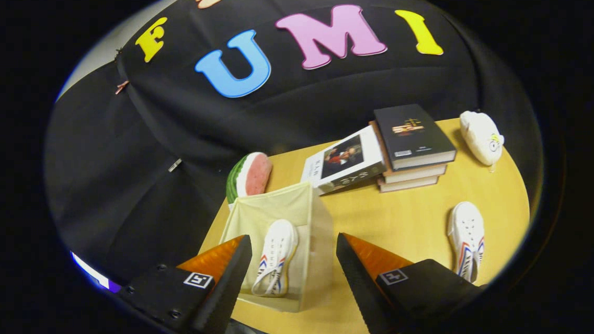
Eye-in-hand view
(1) Tell me how far into the scene the point at (309, 43) sits, measured from the camera. Tell me briefly.
Solution: The camera is 497 millimetres from the point at (309, 43).
(2) Looking at this photo, what's the depth of the desk at (400, 211)? Tell me briefly.
Solution: 354 millimetres from the camera.
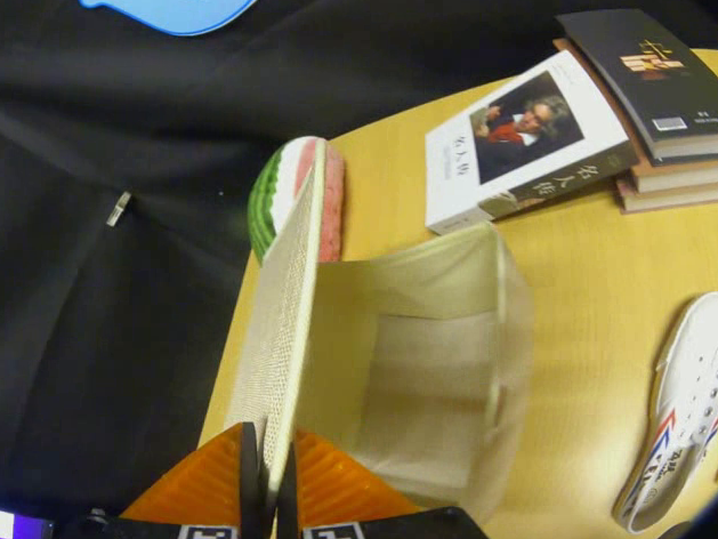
(3) Tell me how far into the scene the watermelon-slice toy at (277, 179) sits, measured from the camera. Tell me briefly.
Solution: The camera is 555 millimetres from the watermelon-slice toy at (277, 179).
(4) Looking at this photo, what's the depth of the table at (591, 271)? Tell me briefly.
Solution: 349 millimetres from the camera.
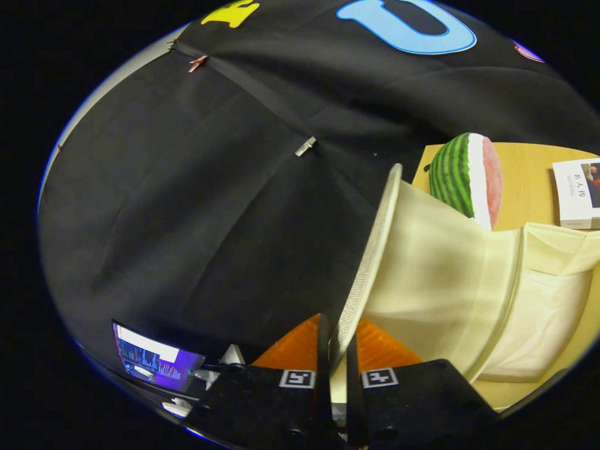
(5) Tell me how far into the scene the watermelon-shaped cushion at (467, 177) sits, measured from the camera. Tell me briefly.
Solution: The camera is 273 millimetres from the watermelon-shaped cushion at (467, 177).
(6) Looking at this photo, what's the depth of the point at (282, 370)? Tell me briefly.
Solution: 67 millimetres from the camera.
